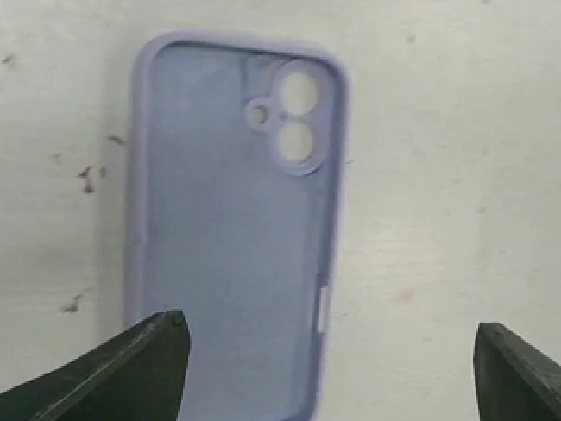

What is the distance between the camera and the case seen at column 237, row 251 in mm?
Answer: Depth: 255 mm.
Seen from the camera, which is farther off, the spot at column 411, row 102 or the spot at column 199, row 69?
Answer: The spot at column 411, row 102 is further.
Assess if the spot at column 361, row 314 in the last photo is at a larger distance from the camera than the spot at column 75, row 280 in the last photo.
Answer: yes
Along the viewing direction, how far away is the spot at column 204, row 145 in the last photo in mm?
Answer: About 242 mm.
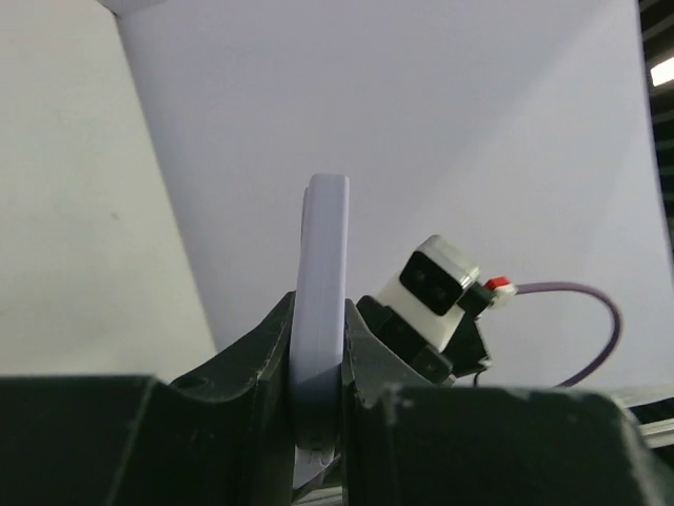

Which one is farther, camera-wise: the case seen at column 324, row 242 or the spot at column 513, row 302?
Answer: The spot at column 513, row 302 is further away.
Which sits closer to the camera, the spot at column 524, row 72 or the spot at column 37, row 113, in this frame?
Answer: The spot at column 37, row 113.
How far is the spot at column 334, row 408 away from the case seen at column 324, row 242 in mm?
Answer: My estimate is 43 mm.
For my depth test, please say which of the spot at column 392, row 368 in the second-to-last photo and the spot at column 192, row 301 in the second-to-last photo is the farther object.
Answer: The spot at column 392, row 368 in the second-to-last photo is farther.
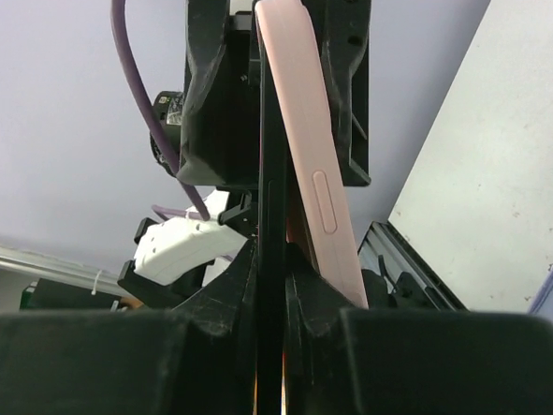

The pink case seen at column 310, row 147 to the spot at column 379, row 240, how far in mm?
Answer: Close to 705 mm.
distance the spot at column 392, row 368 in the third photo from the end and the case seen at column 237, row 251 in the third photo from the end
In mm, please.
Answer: My estimate is 95 mm.
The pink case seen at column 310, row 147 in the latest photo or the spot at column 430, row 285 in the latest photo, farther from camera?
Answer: The spot at column 430, row 285 in the latest photo is further away.
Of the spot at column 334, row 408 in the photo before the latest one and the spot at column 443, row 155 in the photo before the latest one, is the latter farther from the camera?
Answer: yes
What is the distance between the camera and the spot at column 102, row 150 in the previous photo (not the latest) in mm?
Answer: Roughly 604 mm from the viewpoint.
